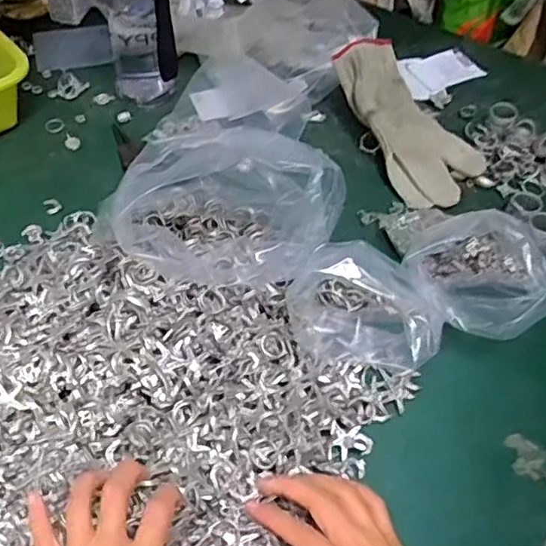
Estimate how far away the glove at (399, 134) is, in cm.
60.4
